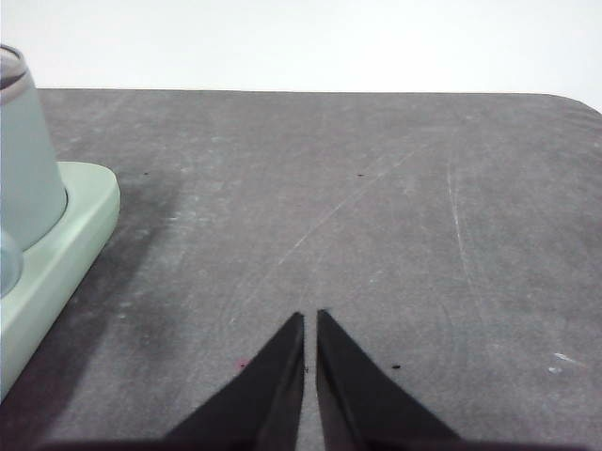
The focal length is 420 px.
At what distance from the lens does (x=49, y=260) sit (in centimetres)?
23.9

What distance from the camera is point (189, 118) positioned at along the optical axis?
0.572 metres

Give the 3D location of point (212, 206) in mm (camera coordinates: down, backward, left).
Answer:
(-17, -392, 89)

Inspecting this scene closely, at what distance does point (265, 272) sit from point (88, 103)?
0.460 m

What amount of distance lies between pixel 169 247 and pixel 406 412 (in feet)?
0.969

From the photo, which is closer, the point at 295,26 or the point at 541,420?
the point at 541,420

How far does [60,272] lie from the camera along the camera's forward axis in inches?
9.58

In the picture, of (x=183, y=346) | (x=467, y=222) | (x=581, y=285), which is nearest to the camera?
(x=183, y=346)

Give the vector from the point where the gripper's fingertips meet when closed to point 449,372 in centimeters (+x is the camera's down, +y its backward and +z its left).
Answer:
(5.7, -12.6, -8.1)

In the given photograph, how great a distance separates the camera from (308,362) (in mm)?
252

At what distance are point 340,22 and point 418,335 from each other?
0.517 m

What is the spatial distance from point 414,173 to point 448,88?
0.302m

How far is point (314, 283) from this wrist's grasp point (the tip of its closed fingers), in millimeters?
186

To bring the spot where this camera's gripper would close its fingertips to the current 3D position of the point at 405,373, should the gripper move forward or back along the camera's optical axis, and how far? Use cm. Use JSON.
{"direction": "forward", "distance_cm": 12.5}

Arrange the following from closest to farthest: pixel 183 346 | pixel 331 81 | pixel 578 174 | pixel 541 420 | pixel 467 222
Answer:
1. pixel 541 420
2. pixel 183 346
3. pixel 467 222
4. pixel 578 174
5. pixel 331 81

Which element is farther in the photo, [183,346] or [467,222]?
[467,222]

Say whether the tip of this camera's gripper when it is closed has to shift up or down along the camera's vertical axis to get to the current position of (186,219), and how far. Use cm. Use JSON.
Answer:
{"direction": "up", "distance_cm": 3.4}

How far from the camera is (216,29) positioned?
633 mm

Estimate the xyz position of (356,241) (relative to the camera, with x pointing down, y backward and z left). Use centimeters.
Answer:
(1.4, -35.2, -3.9)

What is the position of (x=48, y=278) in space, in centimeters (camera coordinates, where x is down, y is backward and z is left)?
(3.0, -23.3, 14.2)

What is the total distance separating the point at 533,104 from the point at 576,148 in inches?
6.58

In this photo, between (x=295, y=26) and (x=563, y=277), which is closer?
(x=563, y=277)

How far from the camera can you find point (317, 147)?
50.7 cm

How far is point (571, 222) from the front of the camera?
15.09 inches

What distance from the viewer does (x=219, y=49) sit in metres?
0.648

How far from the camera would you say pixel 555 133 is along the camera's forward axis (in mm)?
560

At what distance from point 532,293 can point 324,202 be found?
18.8 centimetres
